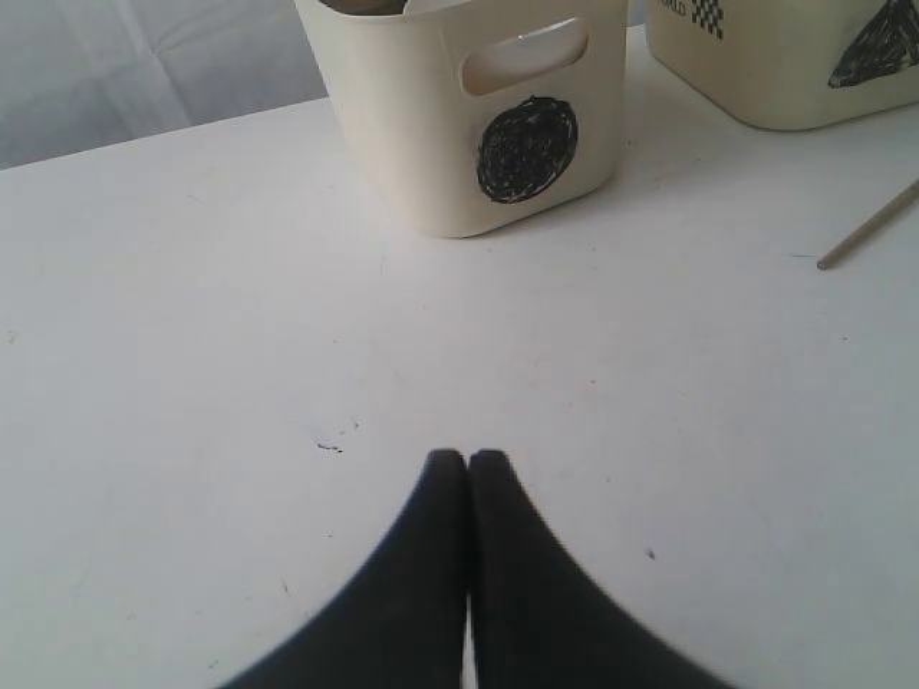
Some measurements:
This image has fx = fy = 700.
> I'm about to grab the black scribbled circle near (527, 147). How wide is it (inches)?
2.7 in
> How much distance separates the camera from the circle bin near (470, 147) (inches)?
16.3 in
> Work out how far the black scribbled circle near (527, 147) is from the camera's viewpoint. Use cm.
43.0 cm
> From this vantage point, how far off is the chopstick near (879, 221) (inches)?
16.1 in
